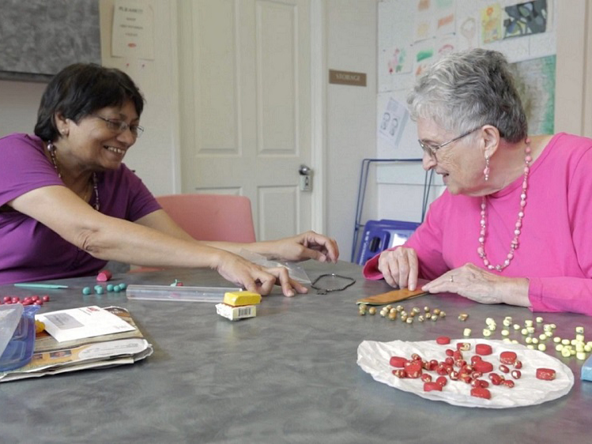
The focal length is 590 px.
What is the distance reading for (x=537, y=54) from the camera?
3.21m

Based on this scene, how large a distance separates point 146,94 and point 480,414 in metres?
2.95

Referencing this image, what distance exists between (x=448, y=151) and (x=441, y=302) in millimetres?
388

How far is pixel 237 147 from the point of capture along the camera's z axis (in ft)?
12.4

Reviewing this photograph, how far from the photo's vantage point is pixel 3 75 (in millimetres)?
2551

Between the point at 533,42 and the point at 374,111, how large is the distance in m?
1.32

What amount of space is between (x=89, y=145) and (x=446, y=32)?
271cm

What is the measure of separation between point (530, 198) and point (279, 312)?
682mm

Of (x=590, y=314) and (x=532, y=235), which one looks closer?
(x=590, y=314)

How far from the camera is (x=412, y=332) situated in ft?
3.39

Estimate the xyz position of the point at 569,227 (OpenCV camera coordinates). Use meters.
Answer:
(0.62, 0.01, 1.33)

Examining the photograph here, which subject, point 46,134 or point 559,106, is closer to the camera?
point 46,134

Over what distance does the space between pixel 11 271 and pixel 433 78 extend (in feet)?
4.02

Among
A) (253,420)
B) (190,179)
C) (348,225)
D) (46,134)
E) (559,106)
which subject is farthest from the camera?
(348,225)

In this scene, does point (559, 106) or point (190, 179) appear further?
point (190, 179)

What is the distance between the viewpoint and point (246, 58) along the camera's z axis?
12.3 feet

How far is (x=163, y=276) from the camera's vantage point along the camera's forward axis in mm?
1621

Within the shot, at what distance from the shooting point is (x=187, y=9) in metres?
3.49

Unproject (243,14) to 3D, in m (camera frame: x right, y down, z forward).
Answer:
(-0.33, -1.31, 3.70)

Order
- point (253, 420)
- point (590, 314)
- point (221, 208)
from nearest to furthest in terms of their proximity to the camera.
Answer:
point (253, 420)
point (590, 314)
point (221, 208)

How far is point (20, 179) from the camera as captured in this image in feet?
5.11

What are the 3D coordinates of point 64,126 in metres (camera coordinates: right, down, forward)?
(-0.69, -0.29, 1.75)

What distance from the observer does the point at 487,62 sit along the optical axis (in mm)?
1374
